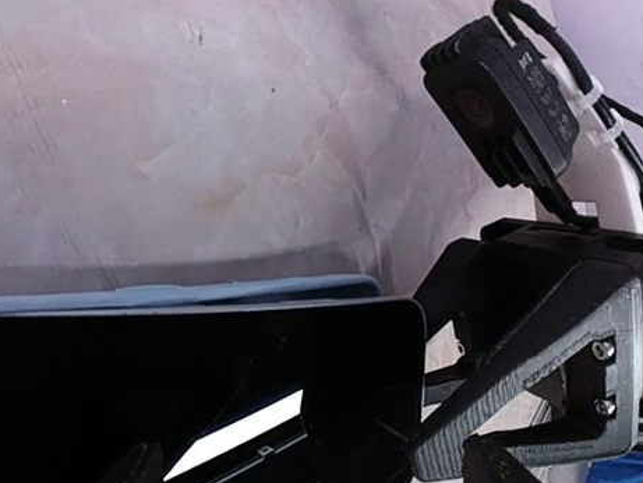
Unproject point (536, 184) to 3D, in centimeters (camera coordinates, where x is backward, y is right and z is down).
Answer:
(-15.0, 7.0, -1.8)

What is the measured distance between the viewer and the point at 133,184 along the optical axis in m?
0.12

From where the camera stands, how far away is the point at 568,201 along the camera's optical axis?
0.523ft

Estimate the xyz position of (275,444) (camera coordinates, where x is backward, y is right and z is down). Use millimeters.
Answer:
(-125, -12, 54)

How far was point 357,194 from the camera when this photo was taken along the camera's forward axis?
0.611ft

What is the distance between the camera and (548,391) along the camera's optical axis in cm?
15.2

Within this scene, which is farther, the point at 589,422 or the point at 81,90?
the point at 589,422

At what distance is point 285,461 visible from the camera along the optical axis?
126 millimetres

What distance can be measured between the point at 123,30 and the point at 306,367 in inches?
4.03

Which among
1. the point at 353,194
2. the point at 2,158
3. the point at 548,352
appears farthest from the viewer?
the point at 353,194

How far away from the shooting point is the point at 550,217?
0.18m

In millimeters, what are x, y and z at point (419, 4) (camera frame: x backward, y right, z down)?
(-234, 52, -123)

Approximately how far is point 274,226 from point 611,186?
0.11 metres

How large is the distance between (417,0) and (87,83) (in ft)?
0.62

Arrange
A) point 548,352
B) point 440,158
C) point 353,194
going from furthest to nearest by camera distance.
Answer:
point 440,158 > point 353,194 > point 548,352

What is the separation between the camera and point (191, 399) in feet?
0.36

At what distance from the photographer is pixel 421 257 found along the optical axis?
0.732 feet

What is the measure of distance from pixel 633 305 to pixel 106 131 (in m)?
0.14

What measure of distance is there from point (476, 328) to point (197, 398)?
0.12 metres

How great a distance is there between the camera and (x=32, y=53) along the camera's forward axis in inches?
3.67

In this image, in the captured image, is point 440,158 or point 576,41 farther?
point 576,41

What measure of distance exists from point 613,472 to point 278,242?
790 mm

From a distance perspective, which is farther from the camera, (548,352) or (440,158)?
(440,158)
